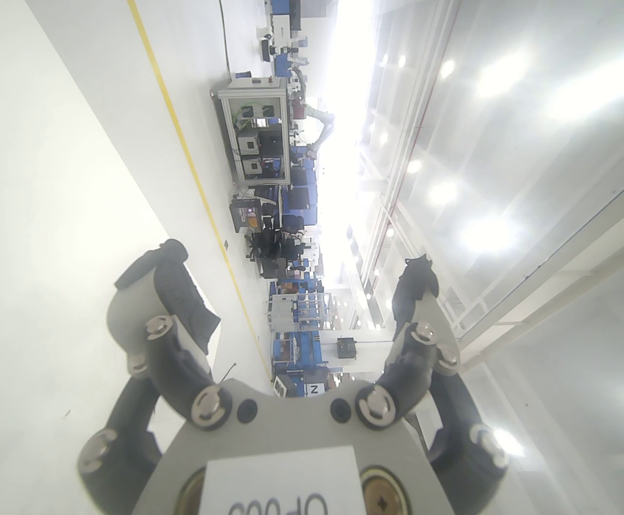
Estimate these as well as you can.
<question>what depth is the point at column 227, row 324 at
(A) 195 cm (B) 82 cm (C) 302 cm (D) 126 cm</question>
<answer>(C) 302 cm</answer>
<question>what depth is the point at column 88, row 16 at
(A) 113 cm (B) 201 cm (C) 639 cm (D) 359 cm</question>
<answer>(A) 113 cm</answer>
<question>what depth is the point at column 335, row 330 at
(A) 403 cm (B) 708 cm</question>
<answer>(B) 708 cm</answer>
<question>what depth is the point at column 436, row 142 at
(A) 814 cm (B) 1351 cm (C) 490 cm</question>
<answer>(C) 490 cm</answer>
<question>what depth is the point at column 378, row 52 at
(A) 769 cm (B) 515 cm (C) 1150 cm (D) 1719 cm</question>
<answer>(B) 515 cm</answer>
